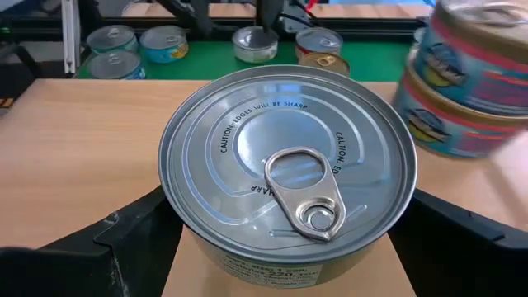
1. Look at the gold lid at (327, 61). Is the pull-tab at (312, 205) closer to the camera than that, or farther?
Closer.
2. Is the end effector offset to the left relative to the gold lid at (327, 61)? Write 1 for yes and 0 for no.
1
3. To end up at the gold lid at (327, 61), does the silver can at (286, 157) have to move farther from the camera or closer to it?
Farther.
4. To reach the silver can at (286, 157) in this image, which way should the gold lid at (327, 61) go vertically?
Down.
